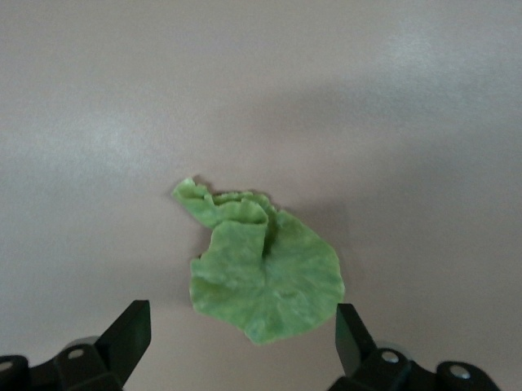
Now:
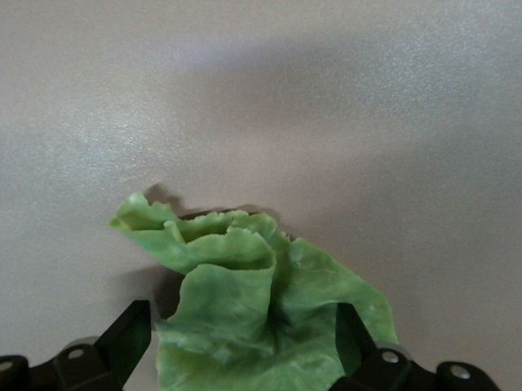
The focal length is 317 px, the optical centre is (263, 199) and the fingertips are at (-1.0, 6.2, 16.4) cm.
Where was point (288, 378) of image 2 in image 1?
[272, 302]
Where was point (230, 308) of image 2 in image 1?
[239, 249]
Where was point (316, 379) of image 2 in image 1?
[291, 304]
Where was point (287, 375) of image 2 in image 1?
[272, 301]
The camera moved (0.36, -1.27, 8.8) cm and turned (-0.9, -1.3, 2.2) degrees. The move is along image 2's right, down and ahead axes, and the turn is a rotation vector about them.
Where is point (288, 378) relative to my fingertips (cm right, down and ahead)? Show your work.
In image 1: (272, 302)
Lens distortion: small
With the camera's turn undone = (272, 302) rotated by (0.9, 1.3, -2.2) degrees = (283, 296)
Parallax in y = 296 - 378 = -82 px
Pixels from centre = 296 - 199 = 97 px
Depth = (focal length * move down - pixels from centre * move ahead) / parallax = (317 * (-1.27) - 97 * 8.8) / (-82) = (-402.59 - 853.6) / (-82) = -1256.19 / (-82) = 15.3 cm
Right of the camera = (x - centre x) * depth / focal length = (288 - 263) * 15.3 / 317 = 1.2 cm
Down from the camera = (y - centre y) * depth / focal length = (378 - 199) * 15.3 / 317 = 8.6 cm
From the fingertips = (right, down, depth) - fingertips = (1.2, 8.6, 15.3) - (-1.0, 6.2, 16.4) = (2.2, 2.4, -1.1) cm
Between the fingers? no
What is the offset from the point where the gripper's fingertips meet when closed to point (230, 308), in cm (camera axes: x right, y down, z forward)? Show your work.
In image 1: (239, 249)
Lens distortion: small
With the camera's turn undone = (239, 249) rotated by (0.9, 1.3, -2.2) degrees = (248, 245)
Parallax in y = 245 - 308 = -63 px
Pixels from centre = 245 - 199 = 46 px
Depth = (focal length * move down - pixels from centre * move ahead) / parallax = (317 * (-1.27) - 46 * 8.8) / (-63) = (-402.59 - 404.8) / (-63) = -807.39 / (-63) = 12.8 cm
Right of the camera = (x - centre x) * depth / focal length = (230 - 263) * 12.8 / 317 = -1.3 cm
Down from the camera = (y - centre y) * depth / focal length = (308 - 199) * 12.8 / 317 = 4.4 cm
From the fingertips = (right, down, depth) - fingertips = (-1.3, 4.4, 12.8) - (-1.0, 6.2, 16.4) = (-0.3, -1.8, -3.6) cm
Between the fingers? no
